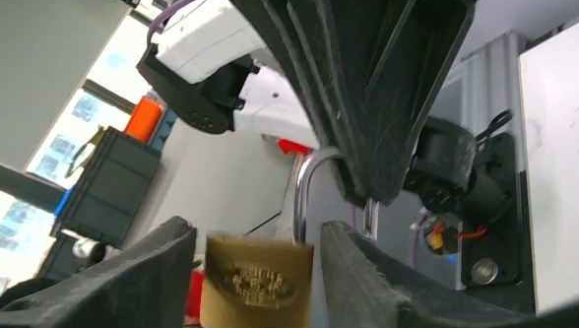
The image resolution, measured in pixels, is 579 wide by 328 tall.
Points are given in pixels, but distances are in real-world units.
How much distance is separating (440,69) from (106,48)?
2957 mm

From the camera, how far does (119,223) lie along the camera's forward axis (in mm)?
2112

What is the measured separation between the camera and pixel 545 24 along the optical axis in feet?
2.047

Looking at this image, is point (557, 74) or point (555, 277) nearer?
point (555, 277)

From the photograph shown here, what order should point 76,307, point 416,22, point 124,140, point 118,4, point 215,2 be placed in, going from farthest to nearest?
1. point 118,4
2. point 124,140
3. point 215,2
4. point 416,22
5. point 76,307

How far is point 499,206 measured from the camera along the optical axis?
1.631 ft

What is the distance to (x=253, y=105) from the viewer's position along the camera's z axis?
1.488 ft

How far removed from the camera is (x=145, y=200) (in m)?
2.265

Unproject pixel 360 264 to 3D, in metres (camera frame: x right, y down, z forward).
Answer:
(0.015, 0.022, 0.094)

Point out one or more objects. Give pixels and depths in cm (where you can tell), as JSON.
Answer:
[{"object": "brass padlock", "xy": [259, 285], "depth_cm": 14.2}, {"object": "shackle", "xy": [301, 191]}]

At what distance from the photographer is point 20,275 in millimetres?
2194

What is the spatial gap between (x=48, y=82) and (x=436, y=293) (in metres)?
2.850

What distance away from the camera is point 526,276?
450 mm

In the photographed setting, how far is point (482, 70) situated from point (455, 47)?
1.849 feet

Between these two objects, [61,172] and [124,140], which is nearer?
[124,140]

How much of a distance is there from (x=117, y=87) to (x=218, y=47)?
257.2cm

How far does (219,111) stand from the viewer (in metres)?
0.453

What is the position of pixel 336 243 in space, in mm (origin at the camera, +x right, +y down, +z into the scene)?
(12, 21, 111)
